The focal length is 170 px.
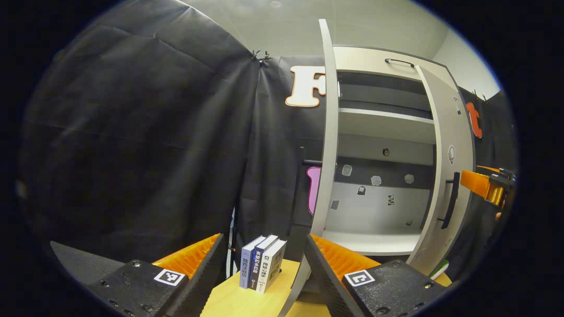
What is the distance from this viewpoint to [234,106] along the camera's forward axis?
0.721 meters

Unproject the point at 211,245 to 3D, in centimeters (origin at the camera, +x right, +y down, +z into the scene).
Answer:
(-5.5, 7.9, 10.9)

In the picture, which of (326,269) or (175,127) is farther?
(175,127)

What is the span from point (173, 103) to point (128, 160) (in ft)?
0.804

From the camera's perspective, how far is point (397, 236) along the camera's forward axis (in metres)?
0.449

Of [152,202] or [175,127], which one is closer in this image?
[152,202]

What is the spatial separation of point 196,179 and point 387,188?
732 mm

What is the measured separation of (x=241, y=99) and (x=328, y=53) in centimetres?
64.6

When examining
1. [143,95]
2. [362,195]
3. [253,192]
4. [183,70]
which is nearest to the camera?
[143,95]

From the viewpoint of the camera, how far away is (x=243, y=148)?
775 mm

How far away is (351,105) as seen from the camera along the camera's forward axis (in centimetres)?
66.9

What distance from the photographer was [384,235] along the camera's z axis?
18.98 inches

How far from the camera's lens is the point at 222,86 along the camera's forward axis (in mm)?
624

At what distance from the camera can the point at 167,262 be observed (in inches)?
2.61

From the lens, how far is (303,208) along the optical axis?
0.766 m

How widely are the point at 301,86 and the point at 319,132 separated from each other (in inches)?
11.98

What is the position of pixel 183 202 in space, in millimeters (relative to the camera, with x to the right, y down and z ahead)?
(-322, 165, 464)
